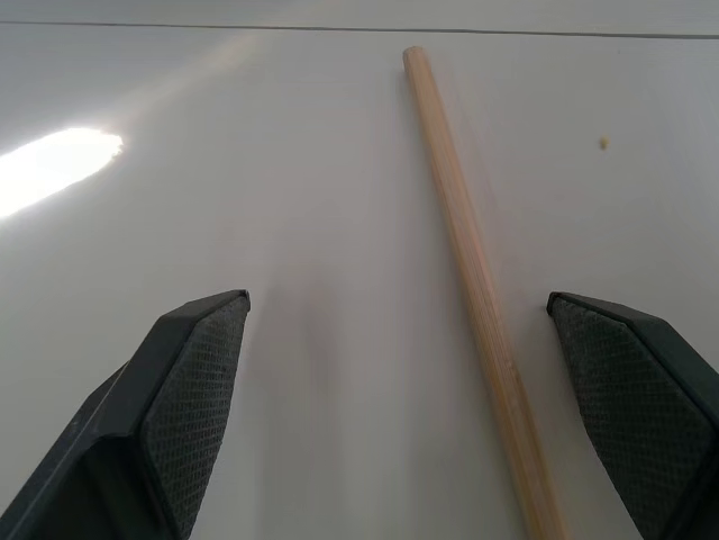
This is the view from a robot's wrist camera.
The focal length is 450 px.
> What's the camera's distance to the loose chopstick located at 472,281?
[a] 15.5 centimetres [b] 23.1 centimetres [c] 34.2 centimetres [d] 10.5 centimetres
[d] 10.5 centimetres
> Which is further into the scene, the spot at 385,407 or the spot at 653,352?
[a] the spot at 385,407 [b] the spot at 653,352
[a] the spot at 385,407
> Is the spot at 471,323 nearer the camera than the spot at 216,444, or is it the reverse?
[a] the spot at 471,323 [b] the spot at 216,444
[b] the spot at 216,444
